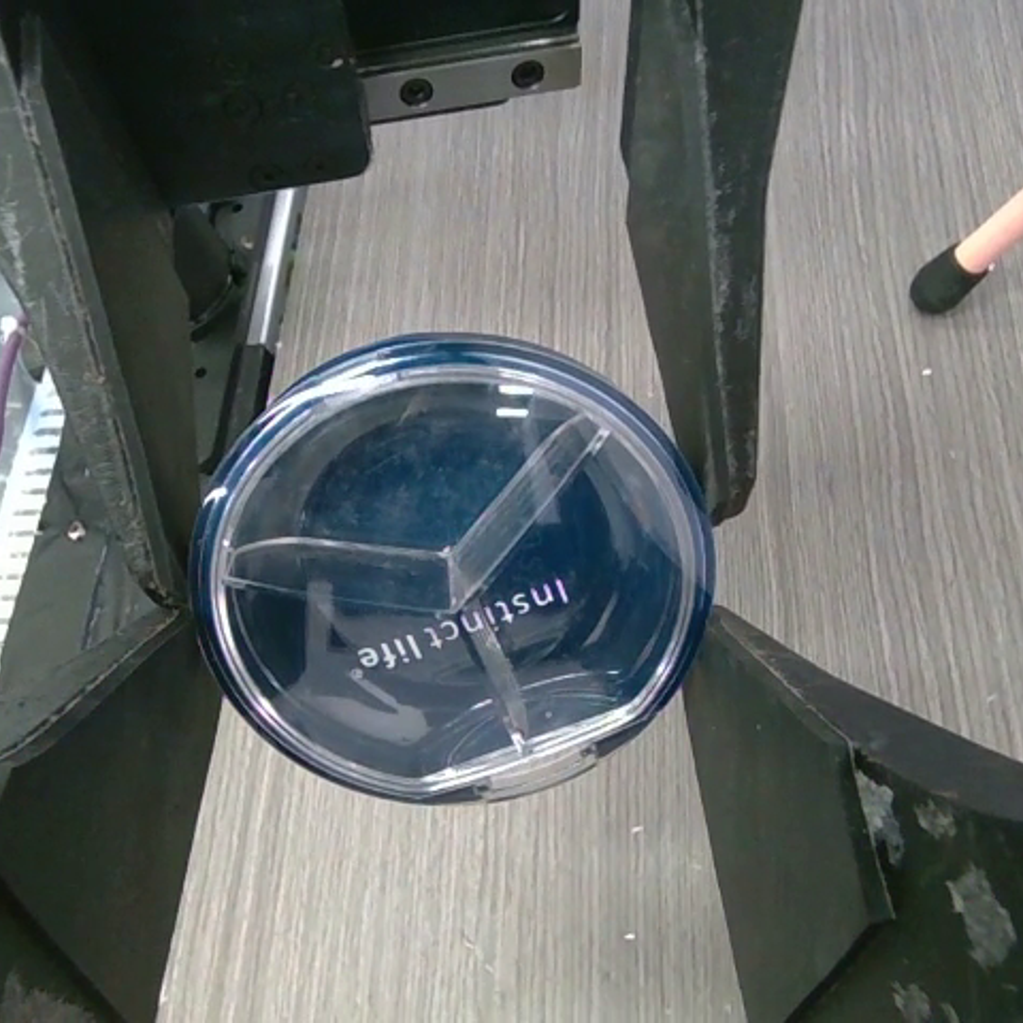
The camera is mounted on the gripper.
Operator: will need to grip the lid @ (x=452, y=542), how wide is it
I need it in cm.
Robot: 7.2 centimeters or so.
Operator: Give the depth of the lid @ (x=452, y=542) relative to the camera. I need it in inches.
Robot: Its depth is about 5.1 inches.
